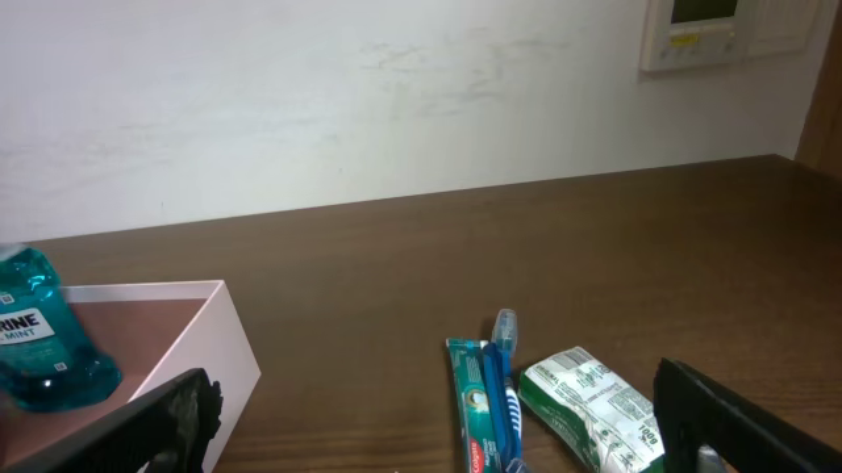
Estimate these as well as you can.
Q1. If I exchange the positions of the blue mouthwash bottle near column 59, row 375 and the green-and-white packet near column 597, row 413, which way does the green-and-white packet near column 597, row 413 travel in this photo, right or left?
A1. Left

Q2. Sweeping your gaze from the left side of the picture, which of the blue mouthwash bottle near column 59, row 375 or the green-and-white packet near column 597, row 413 would you notice earlier?
A2. The blue mouthwash bottle

